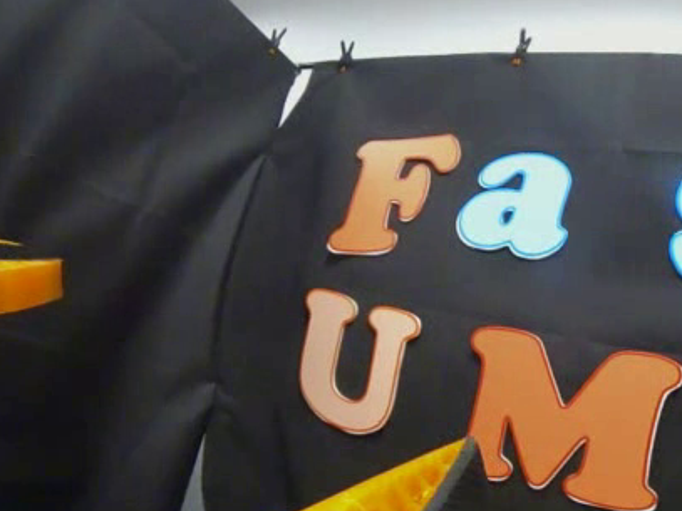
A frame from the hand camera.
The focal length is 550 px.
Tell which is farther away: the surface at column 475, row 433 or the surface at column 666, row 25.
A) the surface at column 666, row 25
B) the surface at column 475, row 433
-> A
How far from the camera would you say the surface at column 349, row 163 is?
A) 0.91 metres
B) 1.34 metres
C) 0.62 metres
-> B
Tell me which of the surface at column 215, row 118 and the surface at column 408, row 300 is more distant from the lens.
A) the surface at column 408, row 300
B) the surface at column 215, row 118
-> B
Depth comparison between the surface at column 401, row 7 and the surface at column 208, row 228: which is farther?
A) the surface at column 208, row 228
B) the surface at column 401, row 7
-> B
